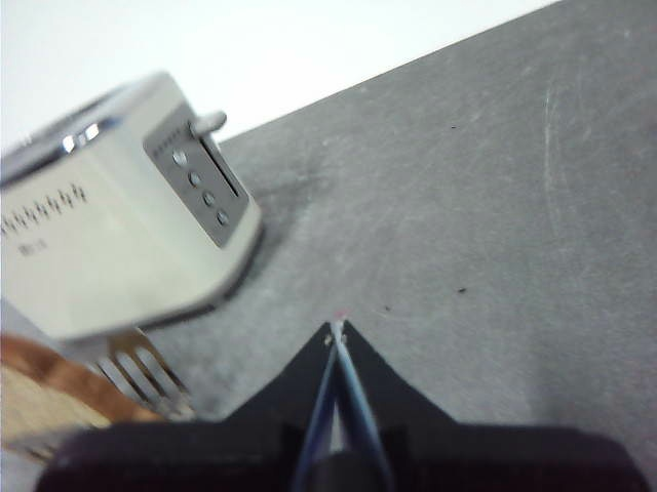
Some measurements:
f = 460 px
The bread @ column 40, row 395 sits 25.6 cm from the camera.
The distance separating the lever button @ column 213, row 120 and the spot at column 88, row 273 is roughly 16.6 cm.
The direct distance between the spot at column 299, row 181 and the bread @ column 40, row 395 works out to 36.4 cm.
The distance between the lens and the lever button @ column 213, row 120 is 39.3 cm.
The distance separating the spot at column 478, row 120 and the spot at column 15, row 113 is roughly 90.5 cm.
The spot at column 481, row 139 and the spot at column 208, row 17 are 53.2 cm apart.
